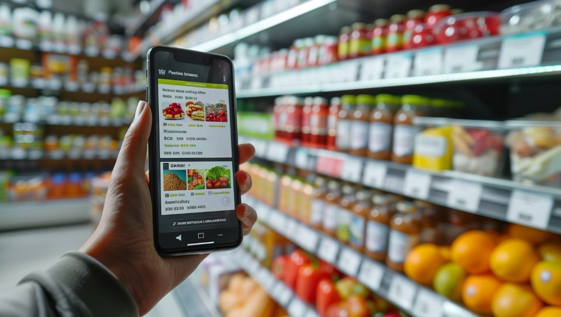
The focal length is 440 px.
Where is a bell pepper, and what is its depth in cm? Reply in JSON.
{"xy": [294, 267], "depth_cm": 116.2}
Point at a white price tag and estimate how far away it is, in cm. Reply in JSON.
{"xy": [530, 208], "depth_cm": 61.5}
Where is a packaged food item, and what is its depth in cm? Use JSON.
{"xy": [382, 127], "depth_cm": 88.8}
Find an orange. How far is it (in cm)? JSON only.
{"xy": [514, 260], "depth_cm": 67.2}
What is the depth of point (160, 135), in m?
0.66
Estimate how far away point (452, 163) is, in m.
0.78
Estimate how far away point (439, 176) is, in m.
0.75
